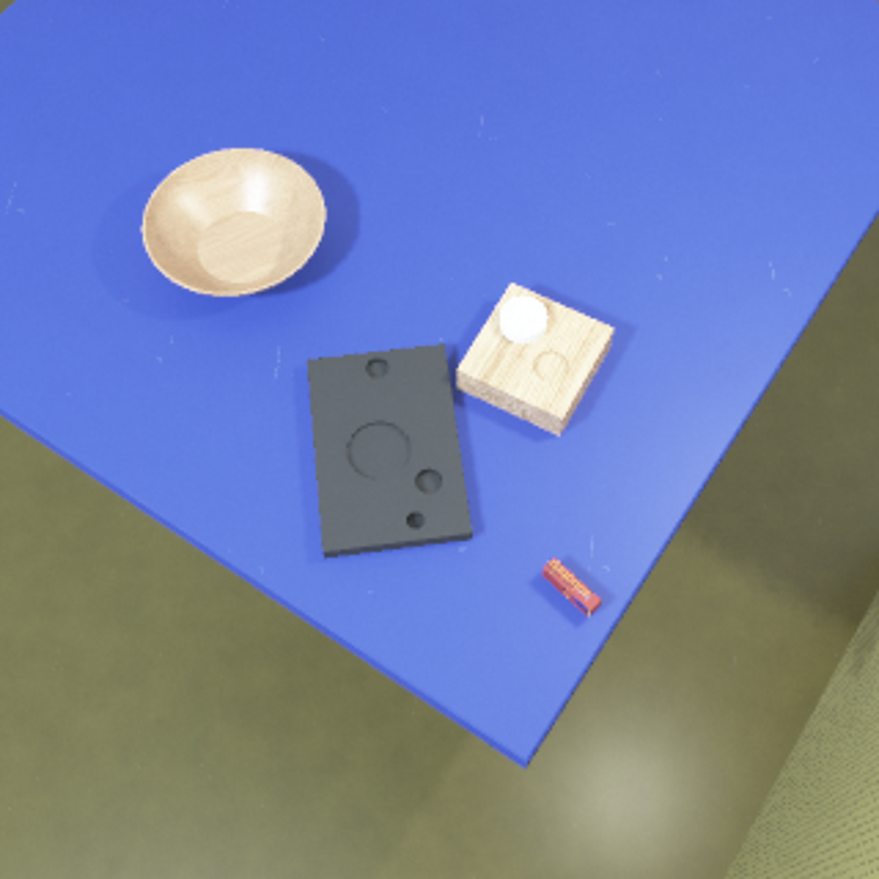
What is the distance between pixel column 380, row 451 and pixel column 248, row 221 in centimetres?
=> 28.4cm
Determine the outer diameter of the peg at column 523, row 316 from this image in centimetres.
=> 4.1cm
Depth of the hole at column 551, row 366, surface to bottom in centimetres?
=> 0.4cm
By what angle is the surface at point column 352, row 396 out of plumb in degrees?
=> 90 degrees
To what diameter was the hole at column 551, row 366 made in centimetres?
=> 3.1cm
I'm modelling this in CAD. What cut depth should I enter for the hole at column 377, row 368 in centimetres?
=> 0.7cm
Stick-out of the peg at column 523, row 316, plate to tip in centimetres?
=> 1.1cm
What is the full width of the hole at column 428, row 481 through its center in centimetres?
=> 2.3cm
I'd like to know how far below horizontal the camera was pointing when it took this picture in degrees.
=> 63 degrees
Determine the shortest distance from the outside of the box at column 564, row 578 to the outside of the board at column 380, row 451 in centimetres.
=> 6.5cm
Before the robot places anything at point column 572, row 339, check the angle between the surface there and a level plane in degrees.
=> 1 degree
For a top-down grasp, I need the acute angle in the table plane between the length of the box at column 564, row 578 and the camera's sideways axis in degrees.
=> 46 degrees
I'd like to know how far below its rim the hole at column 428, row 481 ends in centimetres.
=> 0.8cm
